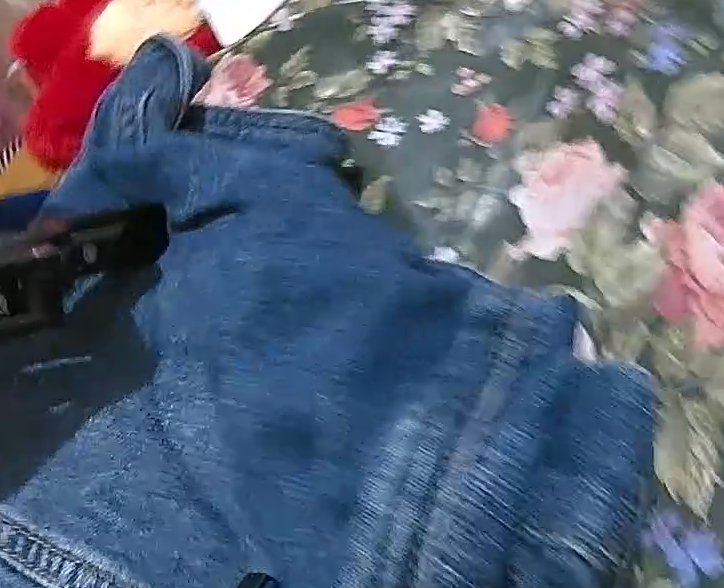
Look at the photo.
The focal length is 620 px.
When you look at this photo, can you tell me which of the two, the spot at pixel column 256, row 35 or the spot at pixel column 488, row 76, is positioned farther away from the camera that took it? Reply in plain English. Answer: It's the spot at pixel column 256, row 35.
When you look at this photo, can you tell me which of the two, the spot at pixel column 690, row 273 or the spot at pixel column 524, row 89, is positioned farther away from the camera that took it? Reply in plain English. Answer: It's the spot at pixel column 524, row 89.
When you look at this photo, can you tell me which of the two, the spot at pixel column 137, row 291 or the spot at pixel column 632, row 562, is positioned farther away from the camera that took it? Reply in plain English. Answer: It's the spot at pixel column 137, row 291.
What distance separates the spot at pixel column 690, row 273 from the spot at pixel column 137, row 291? Reply in plain English. Answer: Around 17.3 cm, point to point.
Could you estimate how far the spot at pixel column 673, row 232 is from the camera? Reply in plain English. Answer: 18.3 cm or so.
